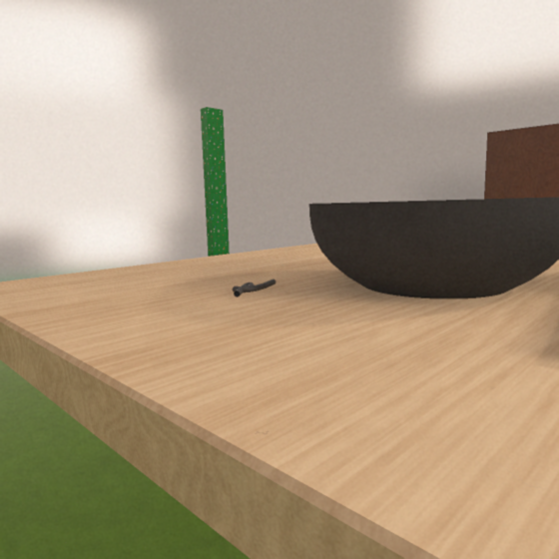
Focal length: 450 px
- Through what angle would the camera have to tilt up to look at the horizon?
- 10°
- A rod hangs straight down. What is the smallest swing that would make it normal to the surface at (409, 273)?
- 49°
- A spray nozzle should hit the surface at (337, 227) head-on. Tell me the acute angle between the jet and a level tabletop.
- 8°
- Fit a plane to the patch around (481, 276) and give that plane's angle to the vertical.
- 44°
